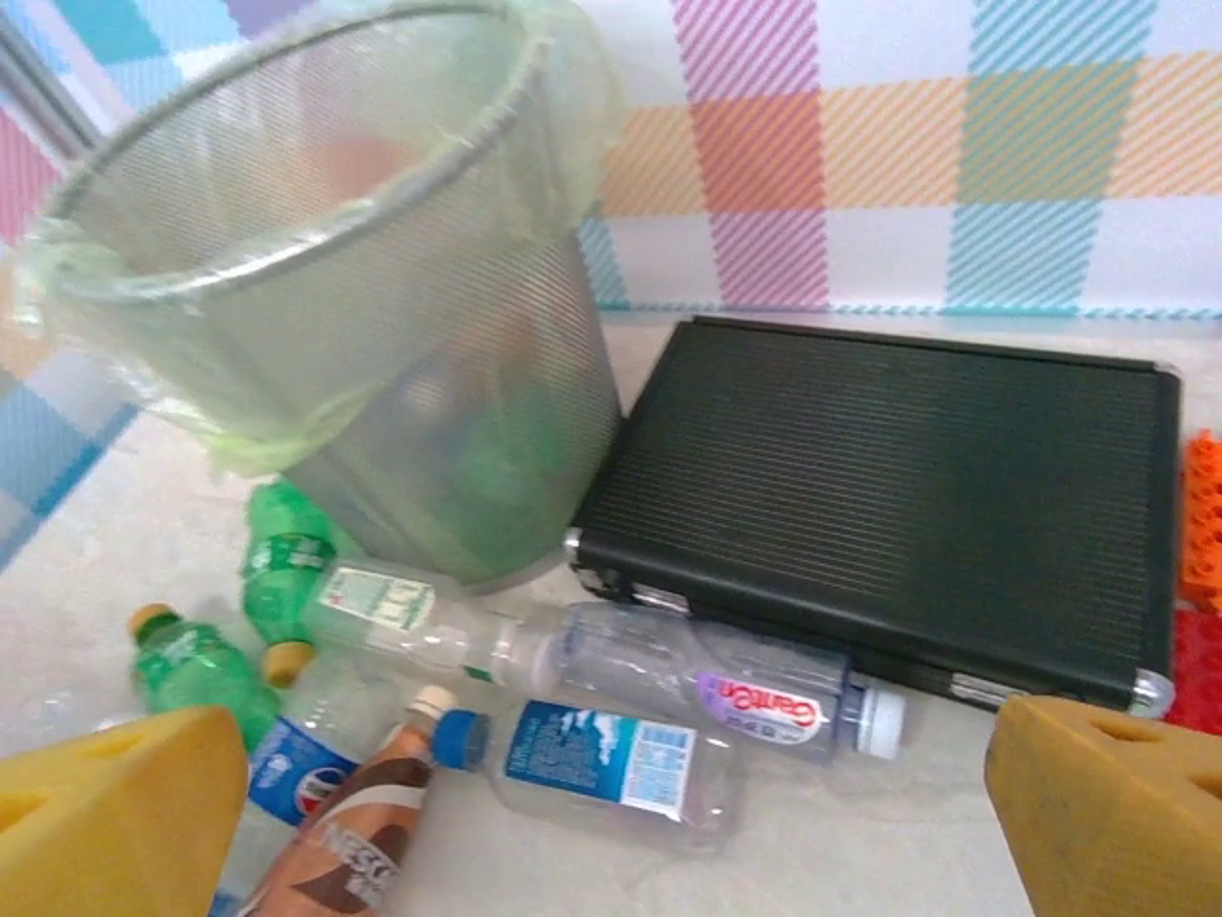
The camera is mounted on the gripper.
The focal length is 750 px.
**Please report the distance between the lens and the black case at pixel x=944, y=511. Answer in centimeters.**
38 cm

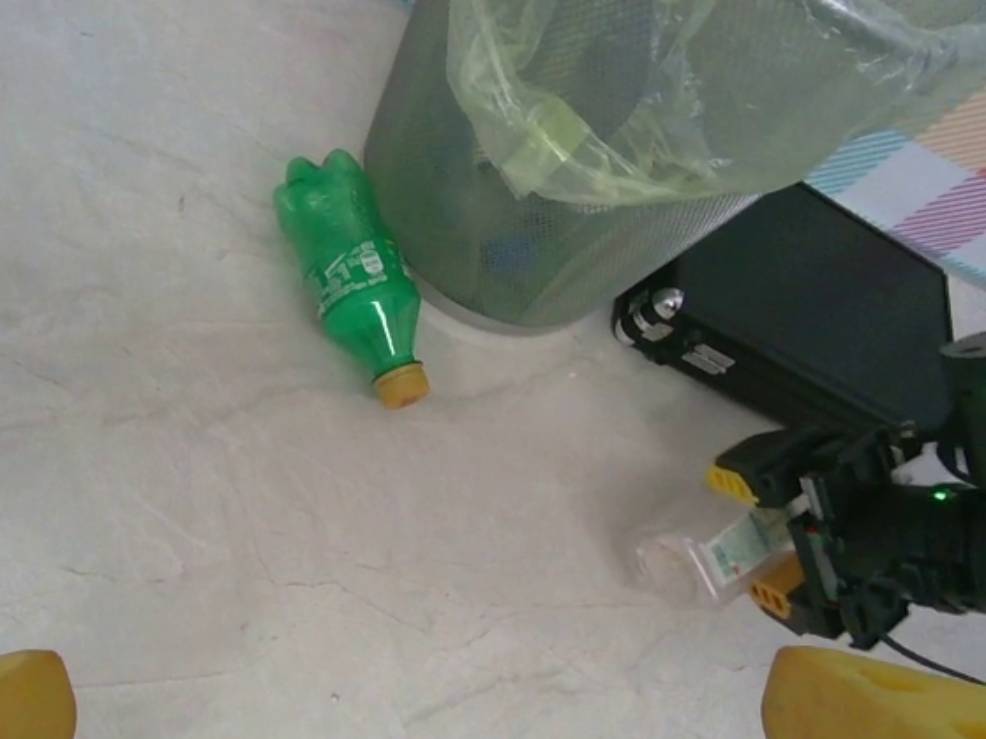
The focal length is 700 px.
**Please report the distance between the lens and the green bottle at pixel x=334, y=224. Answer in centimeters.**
41 cm

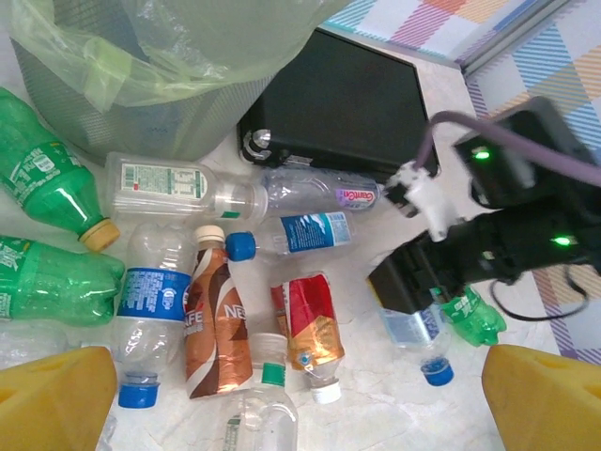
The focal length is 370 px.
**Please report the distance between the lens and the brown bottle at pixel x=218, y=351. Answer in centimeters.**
32 cm

